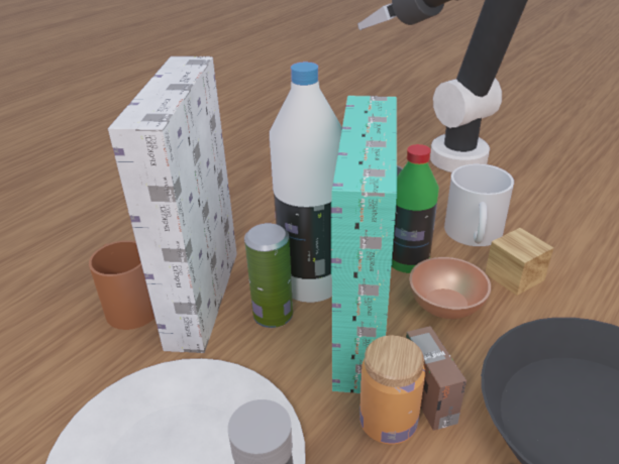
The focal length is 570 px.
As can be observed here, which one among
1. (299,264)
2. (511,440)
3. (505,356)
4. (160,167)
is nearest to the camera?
(160,167)

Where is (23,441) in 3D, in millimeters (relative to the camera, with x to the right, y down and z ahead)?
(-307, 225, 612)

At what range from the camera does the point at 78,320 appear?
762 mm

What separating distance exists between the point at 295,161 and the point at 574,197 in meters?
0.566

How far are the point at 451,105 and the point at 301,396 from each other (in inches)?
23.21

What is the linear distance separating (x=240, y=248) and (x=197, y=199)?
239 mm

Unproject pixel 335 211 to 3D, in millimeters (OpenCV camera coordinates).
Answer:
(23, -18, 512)

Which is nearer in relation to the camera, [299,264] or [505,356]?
[505,356]

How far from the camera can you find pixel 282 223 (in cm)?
72.3

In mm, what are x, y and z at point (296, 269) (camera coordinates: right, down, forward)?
(-17, 50, 752)

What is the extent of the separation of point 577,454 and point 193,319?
17.14 inches

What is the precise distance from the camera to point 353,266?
0.547m

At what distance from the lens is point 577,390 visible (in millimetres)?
645

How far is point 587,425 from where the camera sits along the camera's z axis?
0.609 m

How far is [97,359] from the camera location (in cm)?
70.5

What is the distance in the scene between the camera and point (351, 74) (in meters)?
1.477

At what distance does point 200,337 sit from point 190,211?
0.536ft

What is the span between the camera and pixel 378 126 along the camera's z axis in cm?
60.0

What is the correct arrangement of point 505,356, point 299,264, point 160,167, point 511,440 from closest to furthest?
point 160,167 < point 511,440 < point 505,356 < point 299,264

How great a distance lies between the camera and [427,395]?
60.8cm

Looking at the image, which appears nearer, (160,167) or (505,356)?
(160,167)

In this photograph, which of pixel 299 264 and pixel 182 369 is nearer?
pixel 182 369

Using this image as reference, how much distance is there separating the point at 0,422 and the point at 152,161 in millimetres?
347
